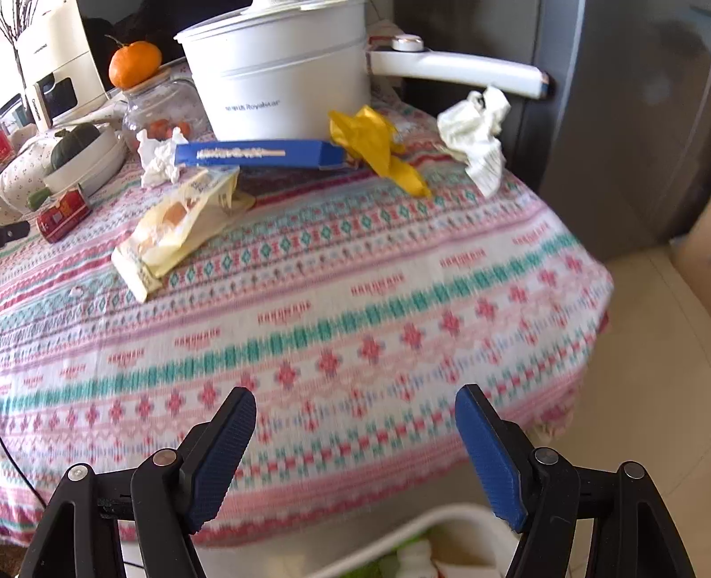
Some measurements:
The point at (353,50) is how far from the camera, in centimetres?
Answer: Its depth is about 28.3 centimetres.
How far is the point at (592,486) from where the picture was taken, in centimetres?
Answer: That's 5.0 centimetres.
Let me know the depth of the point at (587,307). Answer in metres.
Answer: About 0.197 metres.
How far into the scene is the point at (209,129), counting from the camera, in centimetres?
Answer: Its depth is about 42.7 centimetres.
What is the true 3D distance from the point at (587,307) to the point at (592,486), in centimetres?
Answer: Around 19.0 centimetres.
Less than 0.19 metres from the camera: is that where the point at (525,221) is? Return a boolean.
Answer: false
